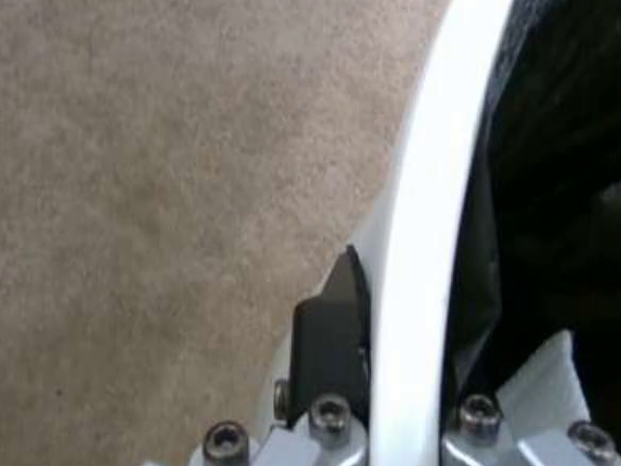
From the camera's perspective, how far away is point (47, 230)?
0.442 m

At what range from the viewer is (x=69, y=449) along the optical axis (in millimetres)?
375

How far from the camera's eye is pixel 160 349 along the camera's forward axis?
42.1 centimetres

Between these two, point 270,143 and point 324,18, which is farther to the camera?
point 324,18

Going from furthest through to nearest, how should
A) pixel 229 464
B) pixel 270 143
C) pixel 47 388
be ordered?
1. pixel 270 143
2. pixel 47 388
3. pixel 229 464

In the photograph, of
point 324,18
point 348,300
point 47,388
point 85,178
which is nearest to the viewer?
point 348,300

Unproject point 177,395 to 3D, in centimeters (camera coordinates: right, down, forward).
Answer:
(-10.5, 9.6, 40.8)

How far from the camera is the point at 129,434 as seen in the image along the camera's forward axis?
388mm

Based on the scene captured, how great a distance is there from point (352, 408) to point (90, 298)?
38.0 cm

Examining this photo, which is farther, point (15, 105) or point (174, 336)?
point (15, 105)

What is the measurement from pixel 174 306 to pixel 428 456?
377 millimetres

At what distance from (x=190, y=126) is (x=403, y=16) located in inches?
12.01

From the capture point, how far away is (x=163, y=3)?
58.4 centimetres

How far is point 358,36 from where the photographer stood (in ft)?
2.088

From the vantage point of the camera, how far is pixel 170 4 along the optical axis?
587mm

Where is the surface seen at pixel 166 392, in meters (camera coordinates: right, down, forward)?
(-0.113, 0.094, 0.407)

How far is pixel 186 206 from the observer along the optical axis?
482 mm

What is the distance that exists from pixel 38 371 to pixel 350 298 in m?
0.357

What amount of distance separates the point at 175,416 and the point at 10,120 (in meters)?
0.257

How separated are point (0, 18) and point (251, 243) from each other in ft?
0.982

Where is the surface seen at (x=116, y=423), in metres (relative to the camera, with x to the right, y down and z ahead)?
(-0.146, 0.108, 0.389)

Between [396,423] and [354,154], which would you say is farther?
[354,154]

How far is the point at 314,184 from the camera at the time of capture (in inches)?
20.70
